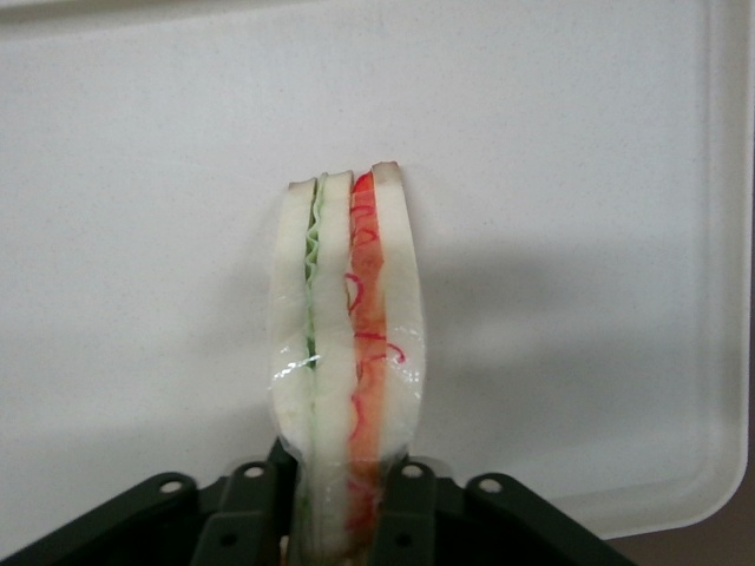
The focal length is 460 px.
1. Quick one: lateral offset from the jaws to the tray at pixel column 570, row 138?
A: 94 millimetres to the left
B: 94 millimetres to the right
B: 94 millimetres to the right
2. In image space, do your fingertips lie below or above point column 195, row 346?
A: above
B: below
B: below
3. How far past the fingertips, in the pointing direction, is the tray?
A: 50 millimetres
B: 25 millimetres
A: 50 millimetres
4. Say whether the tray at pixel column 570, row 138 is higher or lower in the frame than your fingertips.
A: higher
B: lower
A: higher
